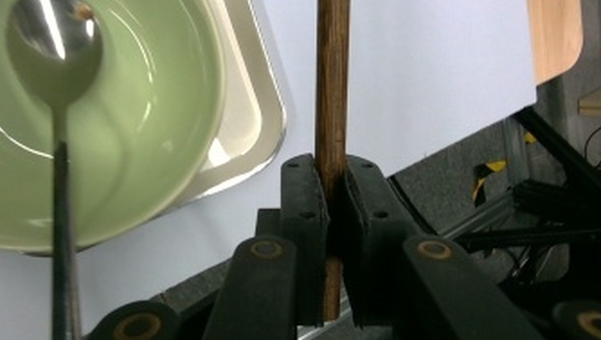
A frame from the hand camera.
Question: Would the chopstick located at [331, 56] be more than 10 centimeters from the camera in this shot?
Answer: Nope.

Question: Using depth, how far is the chopstick located at [331, 56] from pixel [258, 243]? Measure in cm. Round it.
Answer: 4 centimeters.

Question: Length of the straight line joining pixel [276, 202] and pixel [468, 205]? Measure in cm. Round it.
Answer: 107 centimeters.

Question: Of pixel [468, 205] and pixel [134, 141], which is a longer way from the camera?
Answer: Pixel [468, 205].

Question: Find which of pixel [276, 202] and pixel [524, 20] lies farther from the camera.
Answer: Pixel [524, 20].

Question: Seen from the camera, which is farther off, pixel [258, 243] or pixel [243, 196]?
Answer: Pixel [243, 196].

Question: How far does pixel [331, 119] lie from the point of view of this shot? Measure in cm. Round it.
Answer: 9 centimeters.

Question: Find the real distance, not the image one, between pixel [524, 20] and pixel [331, 119]. Measure in cm. Round it.
Answer: 29 centimeters.

